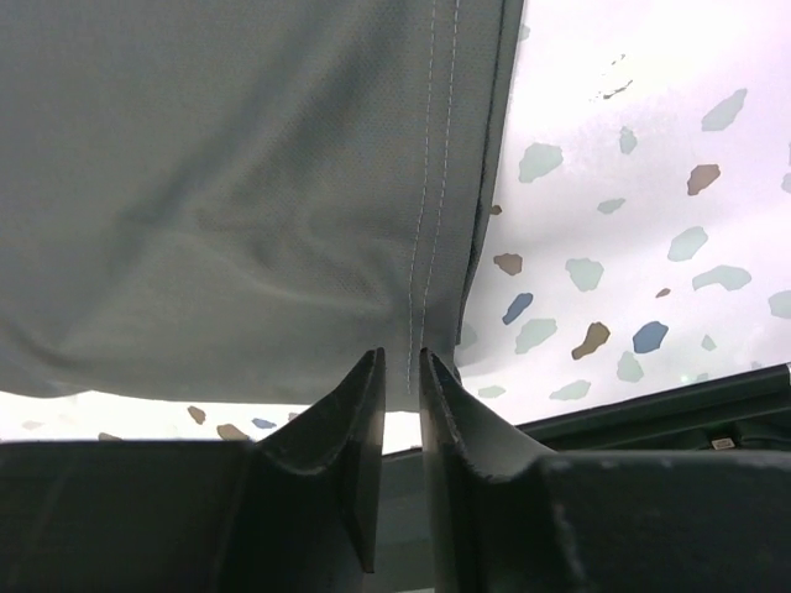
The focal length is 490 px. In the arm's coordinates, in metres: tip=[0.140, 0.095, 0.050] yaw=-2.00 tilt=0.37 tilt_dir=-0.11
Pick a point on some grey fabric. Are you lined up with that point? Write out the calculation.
Grey fabric: pixel (237, 210)
Going straight down, the gripper lands at: (415, 294)
Gap right in the picture ~ -0.064 m
Gap up in the picture ~ 0.031 m
Picture right, in the arm's axes = (cos(yaw), sin(yaw)) = (cos(-2.00), sin(-2.00)) = (-0.416, -0.909)
Picture up, in the arm's axes = (-sin(yaw), cos(yaw)) = (0.909, -0.416)
Move = gap right * picture right + gap up * picture up = -0.064 * (-0.416, -0.909) + 0.031 * (0.909, -0.416) = (0.055, 0.045) m
Goal = tip + move = (0.140, 0.095) + (0.055, 0.045) = (0.195, 0.140) m
Length of the move = sqrt(0.055**2 + 0.045**2) = 0.071 m
Lined up (within 0.02 m)? 0.071 >= 0.02, so no
